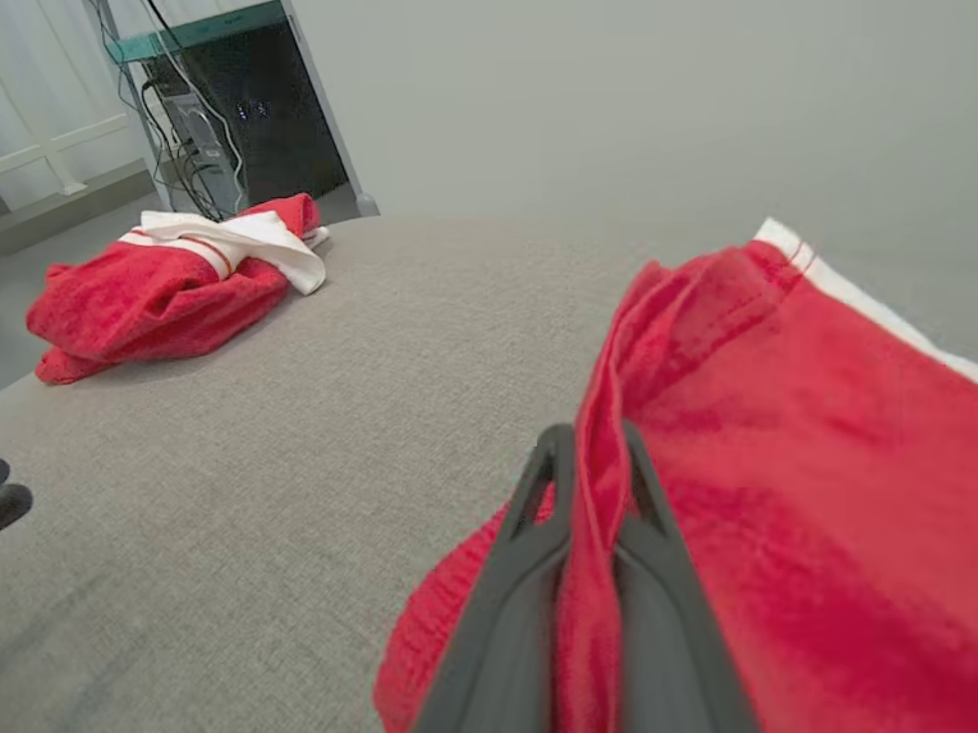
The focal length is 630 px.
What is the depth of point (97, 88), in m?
2.088
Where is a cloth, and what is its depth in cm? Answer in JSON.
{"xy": [194, 274], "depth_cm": 36.1}
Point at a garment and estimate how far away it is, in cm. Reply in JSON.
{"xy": [967, 578], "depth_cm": 12.8}
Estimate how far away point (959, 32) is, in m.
0.456
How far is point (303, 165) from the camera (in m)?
1.741
